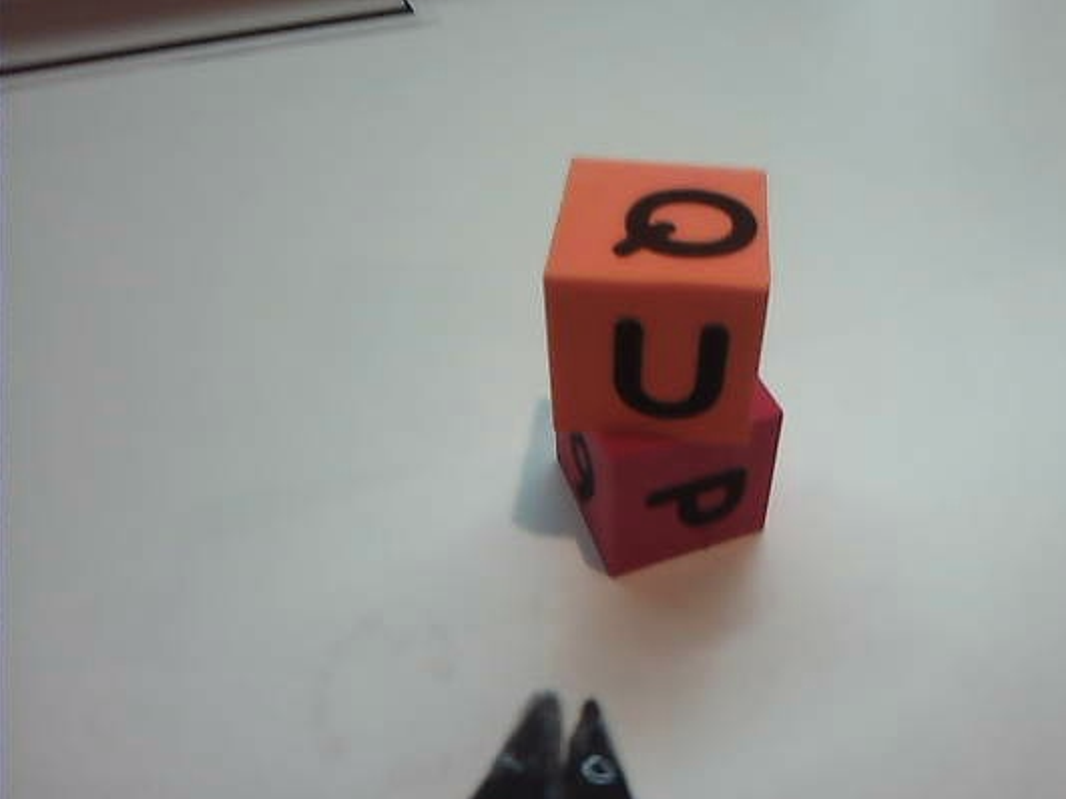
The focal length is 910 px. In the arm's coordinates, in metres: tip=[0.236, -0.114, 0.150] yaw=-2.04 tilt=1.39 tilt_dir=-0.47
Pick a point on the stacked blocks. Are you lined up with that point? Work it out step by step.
Stacked blocks: pixel (661, 370)
Spot straight below the gripper: below the image
Error right in the image ≈ 0.009 m
Error up in the image ≈ 0.124 m
Image right, in the arm's axes = (cos(yaw), sin(yaw)) = (cos(-2.04), sin(-2.04)) = (-0.452, -0.892)
Image up, in the arm's axes = (-sin(yaw), cos(yaw)) = (0.892, -0.452)
Move = error right × image right + error up × image up = 0.009 × (-0.452, -0.892) + 0.124 × (0.892, -0.452) = (0.107, -0.064) m
New position = tip + move = (0.236, -0.114) + (0.107, -0.064) = (0.343, -0.178) m
Length of the move = √(0.107² + (-0.064)²) = 0.125 m
Lined up (within 0.02 m)? 0.125 ≥ 0.02, so no
